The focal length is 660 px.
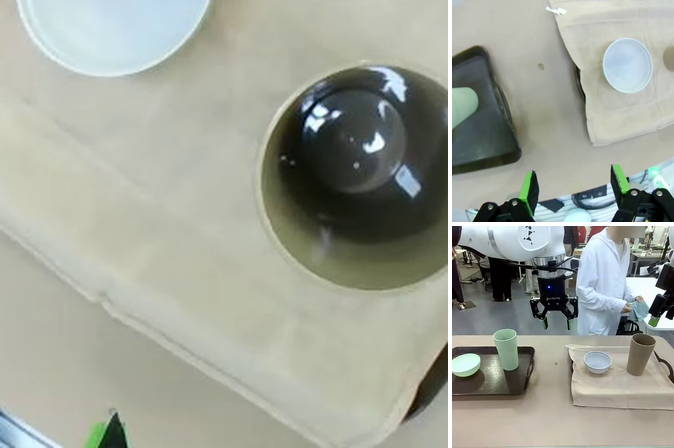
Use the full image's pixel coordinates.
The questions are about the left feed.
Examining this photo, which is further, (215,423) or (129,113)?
(215,423)

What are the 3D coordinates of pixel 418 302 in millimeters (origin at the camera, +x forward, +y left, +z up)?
(394, -120, -48)

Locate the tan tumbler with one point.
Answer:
(374,180)

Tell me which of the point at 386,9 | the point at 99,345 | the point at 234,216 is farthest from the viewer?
the point at 99,345

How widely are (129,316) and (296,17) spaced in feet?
0.717

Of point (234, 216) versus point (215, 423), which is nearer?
point (234, 216)

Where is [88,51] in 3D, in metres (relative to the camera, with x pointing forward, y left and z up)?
(0.359, 0.078, 0.097)

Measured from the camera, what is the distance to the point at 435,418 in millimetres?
421

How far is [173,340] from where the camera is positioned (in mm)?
433

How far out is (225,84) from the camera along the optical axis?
38.3 cm

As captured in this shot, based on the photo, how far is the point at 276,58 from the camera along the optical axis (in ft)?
1.233

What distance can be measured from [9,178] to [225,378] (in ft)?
0.630

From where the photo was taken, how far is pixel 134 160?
0.401m

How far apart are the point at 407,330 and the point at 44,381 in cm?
25.9

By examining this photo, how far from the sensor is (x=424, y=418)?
1.385 feet

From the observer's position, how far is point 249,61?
0.378 meters

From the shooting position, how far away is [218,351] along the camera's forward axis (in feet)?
1.353

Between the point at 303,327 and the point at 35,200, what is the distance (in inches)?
7.33
